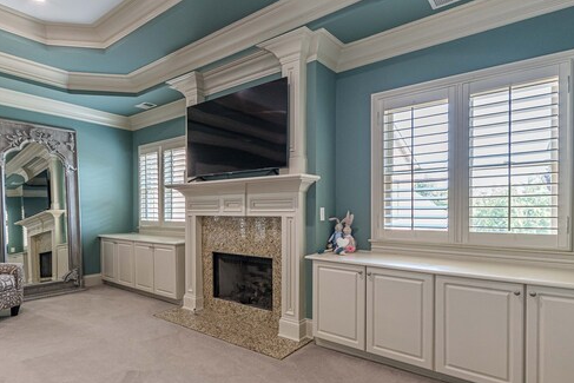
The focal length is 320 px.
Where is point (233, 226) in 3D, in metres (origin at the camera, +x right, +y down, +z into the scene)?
(-0.63, 0.43, 3.77)

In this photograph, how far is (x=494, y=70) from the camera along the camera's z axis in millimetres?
2728

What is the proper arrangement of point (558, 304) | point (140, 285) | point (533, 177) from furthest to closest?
point (140, 285)
point (533, 177)
point (558, 304)

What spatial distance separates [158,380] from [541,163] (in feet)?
10.9

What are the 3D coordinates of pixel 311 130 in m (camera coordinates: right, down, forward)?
(0.24, -0.60, 3.27)

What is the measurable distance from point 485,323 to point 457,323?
0.17m

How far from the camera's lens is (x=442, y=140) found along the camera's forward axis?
2.93 metres

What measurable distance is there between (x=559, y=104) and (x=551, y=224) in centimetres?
89

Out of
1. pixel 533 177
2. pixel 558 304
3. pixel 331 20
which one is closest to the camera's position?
pixel 558 304

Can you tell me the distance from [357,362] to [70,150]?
5.17m

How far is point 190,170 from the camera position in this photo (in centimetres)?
408

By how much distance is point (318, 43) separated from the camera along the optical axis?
321 centimetres

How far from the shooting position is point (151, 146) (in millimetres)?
5566

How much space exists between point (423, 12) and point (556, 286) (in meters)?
2.35

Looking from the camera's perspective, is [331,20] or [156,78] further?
[156,78]

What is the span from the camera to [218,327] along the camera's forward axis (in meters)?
3.38

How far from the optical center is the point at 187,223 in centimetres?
411

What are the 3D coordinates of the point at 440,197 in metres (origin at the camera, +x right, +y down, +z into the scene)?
(1.36, 0.06, 2.91)

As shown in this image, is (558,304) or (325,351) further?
(325,351)

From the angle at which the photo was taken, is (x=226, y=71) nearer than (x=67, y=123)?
Yes

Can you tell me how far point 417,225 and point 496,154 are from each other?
846 millimetres

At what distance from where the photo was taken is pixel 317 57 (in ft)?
10.7

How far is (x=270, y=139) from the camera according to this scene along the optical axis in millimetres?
3324
